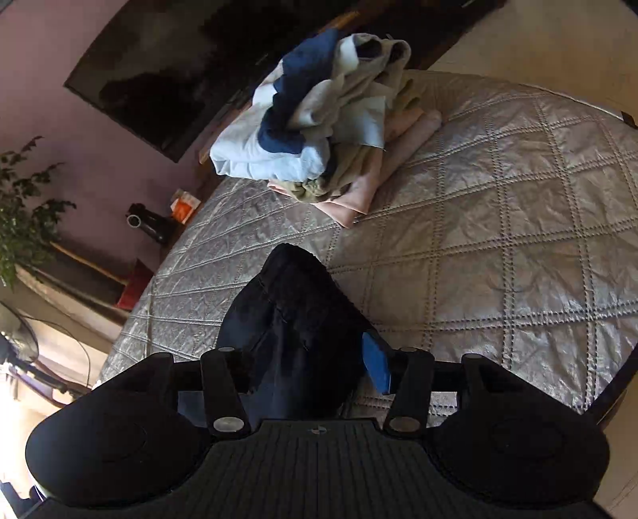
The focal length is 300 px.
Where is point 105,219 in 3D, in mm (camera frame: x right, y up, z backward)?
(-1115, 253, -1255)

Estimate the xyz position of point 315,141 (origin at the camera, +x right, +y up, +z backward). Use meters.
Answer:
(-0.002, 0.080, -0.179)

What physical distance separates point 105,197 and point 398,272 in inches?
61.46

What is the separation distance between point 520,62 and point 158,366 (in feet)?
4.001

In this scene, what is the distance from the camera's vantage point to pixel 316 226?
11.00 inches

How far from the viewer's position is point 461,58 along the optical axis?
2.924 feet

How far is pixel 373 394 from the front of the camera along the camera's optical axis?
0.528ft

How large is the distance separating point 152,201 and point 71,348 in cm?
88.0

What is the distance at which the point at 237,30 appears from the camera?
83.8 centimetres

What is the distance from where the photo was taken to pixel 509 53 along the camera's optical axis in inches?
28.55

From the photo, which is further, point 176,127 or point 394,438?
point 176,127

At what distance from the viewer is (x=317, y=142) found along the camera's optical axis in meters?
0.180

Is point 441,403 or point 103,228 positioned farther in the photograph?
point 103,228

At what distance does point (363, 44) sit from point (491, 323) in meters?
0.213

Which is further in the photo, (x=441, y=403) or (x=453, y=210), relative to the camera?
(x=453, y=210)

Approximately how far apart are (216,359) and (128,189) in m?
1.537

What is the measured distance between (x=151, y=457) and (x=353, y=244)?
20.8 centimetres

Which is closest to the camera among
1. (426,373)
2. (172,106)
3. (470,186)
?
(426,373)

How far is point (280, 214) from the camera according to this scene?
13.30 inches

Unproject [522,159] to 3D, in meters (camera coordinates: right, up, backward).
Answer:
(0.137, 0.073, -0.157)

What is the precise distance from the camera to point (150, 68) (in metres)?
0.790

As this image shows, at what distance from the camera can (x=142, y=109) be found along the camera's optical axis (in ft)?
2.845

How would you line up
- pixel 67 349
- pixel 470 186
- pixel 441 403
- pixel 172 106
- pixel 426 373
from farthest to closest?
pixel 67 349, pixel 172 106, pixel 470 186, pixel 441 403, pixel 426 373
